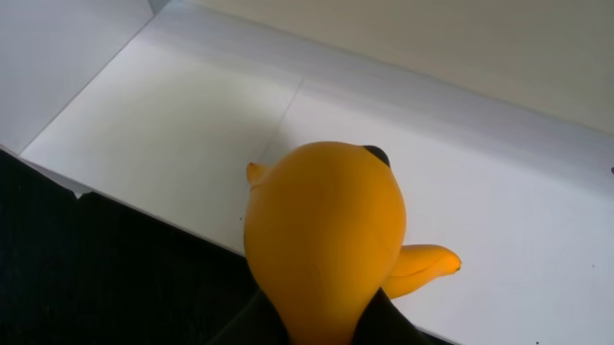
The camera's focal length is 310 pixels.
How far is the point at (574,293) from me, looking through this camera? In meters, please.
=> 0.187 m.
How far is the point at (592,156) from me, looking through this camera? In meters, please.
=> 0.235 m.
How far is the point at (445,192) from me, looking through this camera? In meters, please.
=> 0.218 m.
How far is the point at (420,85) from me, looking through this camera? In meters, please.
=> 0.267 m.
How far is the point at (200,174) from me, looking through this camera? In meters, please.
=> 0.222 m.
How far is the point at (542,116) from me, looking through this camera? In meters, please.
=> 0.253 m.
